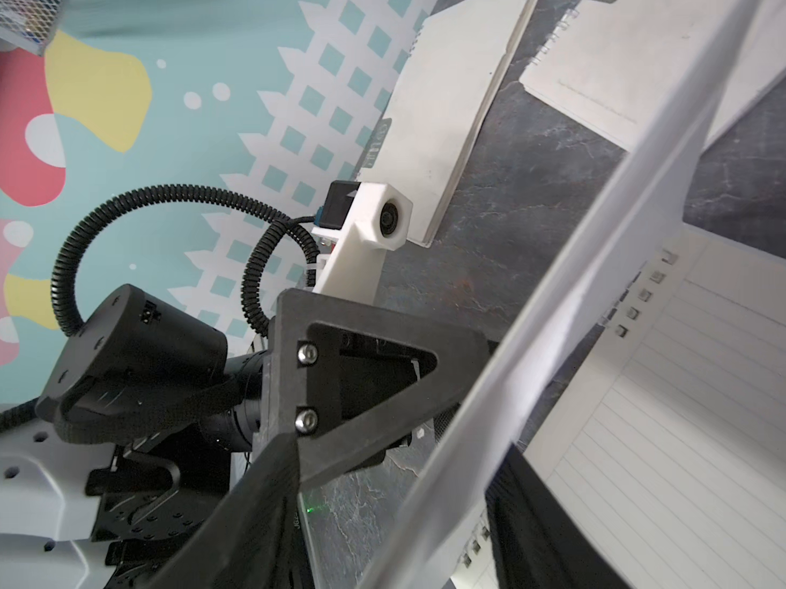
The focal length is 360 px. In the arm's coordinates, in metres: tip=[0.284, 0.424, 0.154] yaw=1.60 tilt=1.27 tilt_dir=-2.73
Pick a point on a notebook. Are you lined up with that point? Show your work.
Notebook: pixel (620, 49)
Going straight down, the gripper lands at: (620, 498)
Gap right in the image ≈ 0.089 m
Gap up in the image ≈ 0.237 m
Image right, in the arm's axes = (cos(yaw), sin(yaw)) = (cos(1.60), sin(1.60)) = (-0.029, 1.000)
Image up, in the arm's axes = (-sin(yaw), cos(yaw)) = (-1.000, -0.029)
Move = gap right × image right + gap up × image up = 0.089 × (-0.029, 1.000) + 0.237 × (-1.000, -0.029) = (-0.240, 0.082) m
New position = tip + move = (0.284, 0.424) + (-0.240, 0.082) = (0.044, 0.506) m
Distance to move = √((-0.240)² + 0.082²) = 0.254 m
Lined up (within 0.02 m)? 0.254 ≥ 0.02, so no
